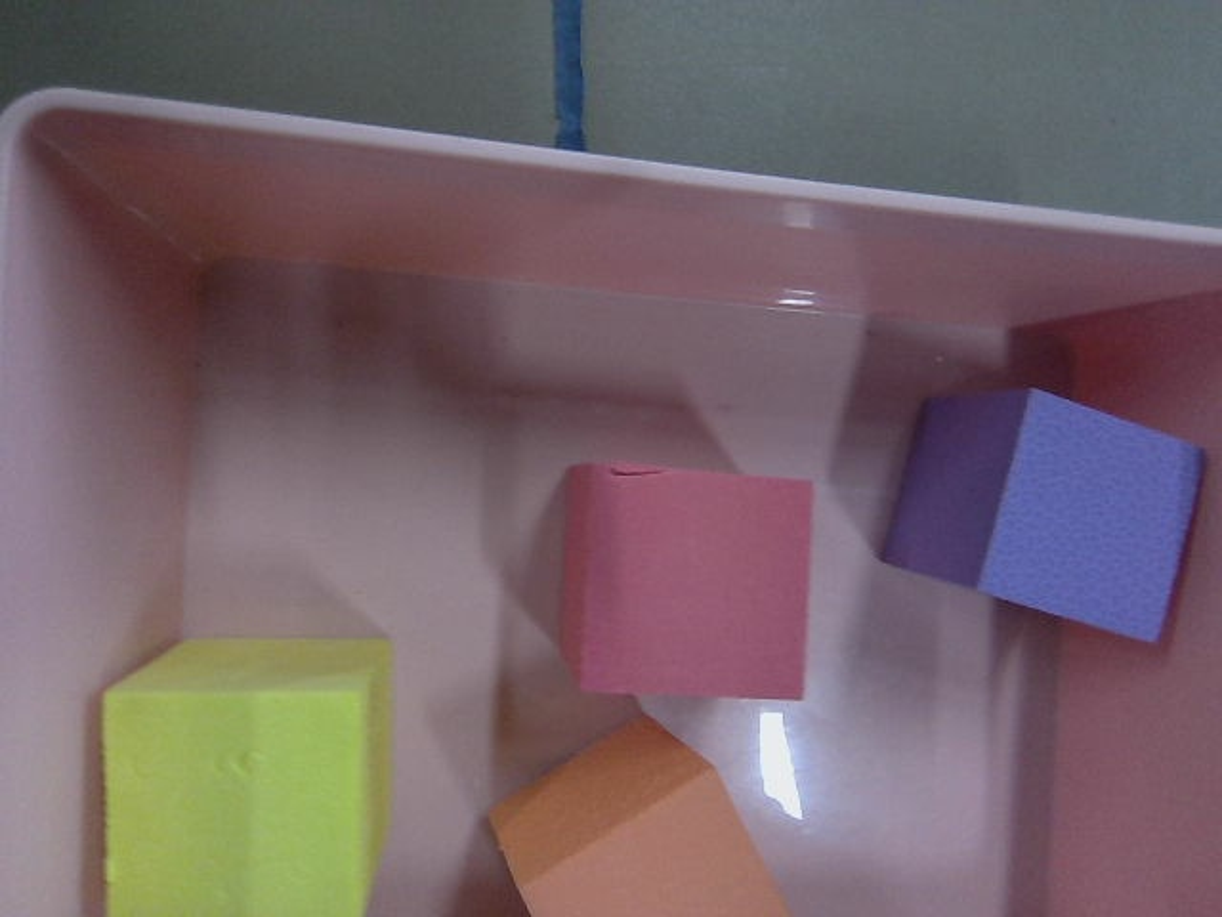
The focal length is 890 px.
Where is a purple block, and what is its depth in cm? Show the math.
Location: (1051, 505)
Endpoints: (1017, 603), (1077, 403)
Size in pixels = √((1077 - 1017)² + (603 - 403)²) = 209 px
Real size ≈ 6.1 cm
Distance from the camera = focal length · real size / size in pixels = 890 · 6.1 / 209 = 26.0 cm
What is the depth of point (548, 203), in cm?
21.9
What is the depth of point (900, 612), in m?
0.316
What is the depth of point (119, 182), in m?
0.215
